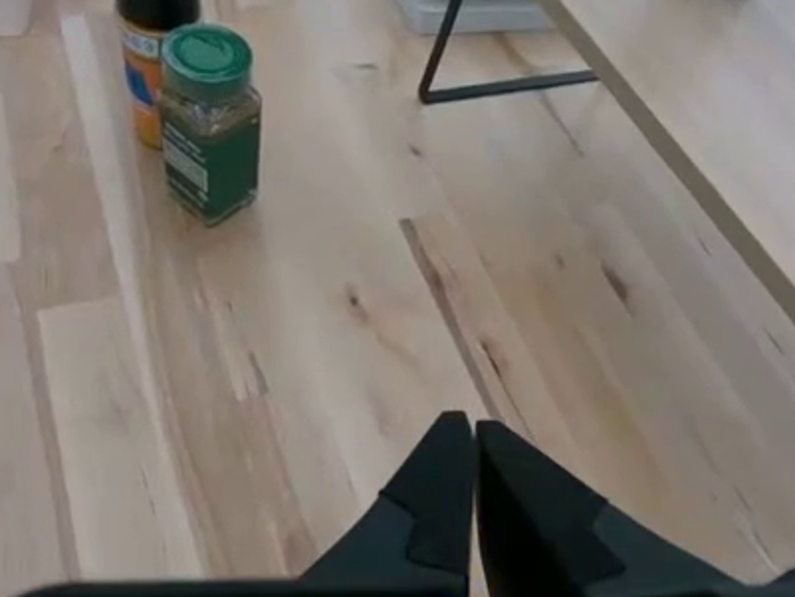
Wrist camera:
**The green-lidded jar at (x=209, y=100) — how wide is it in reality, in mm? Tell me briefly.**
The green-lidded jar at (x=209, y=100) is approximately 51 mm in width.

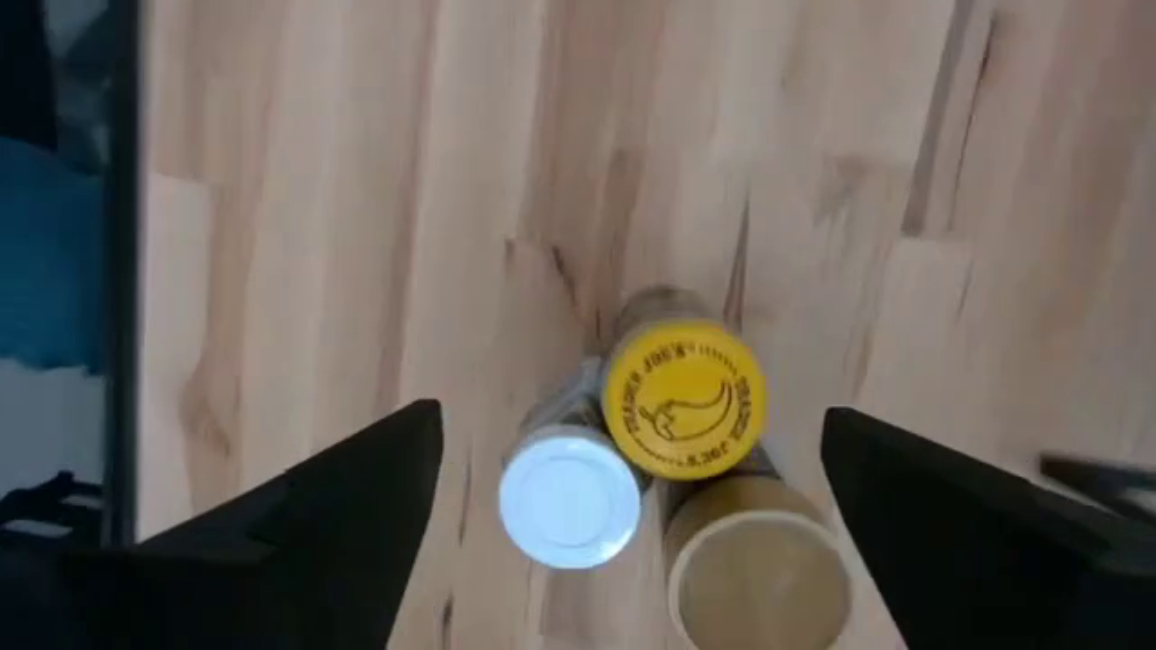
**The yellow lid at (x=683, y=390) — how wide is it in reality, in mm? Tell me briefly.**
The yellow lid at (x=683, y=390) is approximately 47 mm in width.

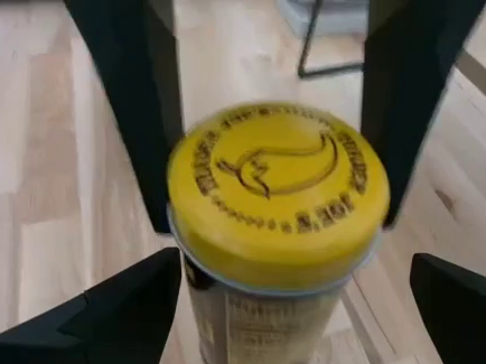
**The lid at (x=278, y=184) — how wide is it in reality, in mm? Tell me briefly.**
The lid at (x=278, y=184) is approximately 45 mm in width.

